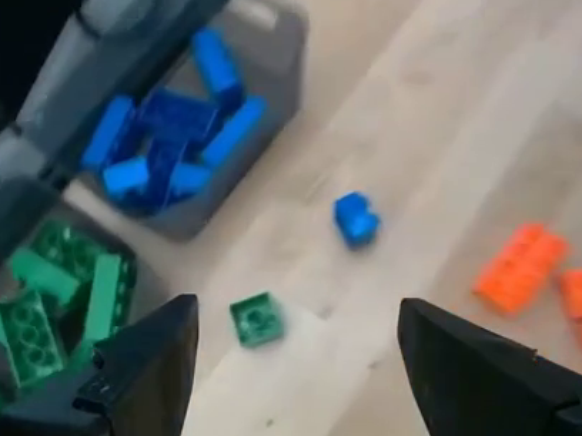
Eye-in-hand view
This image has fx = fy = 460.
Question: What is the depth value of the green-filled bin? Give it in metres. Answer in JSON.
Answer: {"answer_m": 0.33}

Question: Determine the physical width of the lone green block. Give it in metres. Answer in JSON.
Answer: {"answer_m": 0.04}

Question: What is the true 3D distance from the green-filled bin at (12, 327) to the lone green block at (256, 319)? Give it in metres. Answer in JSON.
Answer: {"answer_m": 0.18}

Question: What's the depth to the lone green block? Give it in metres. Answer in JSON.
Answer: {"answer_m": 0.35}

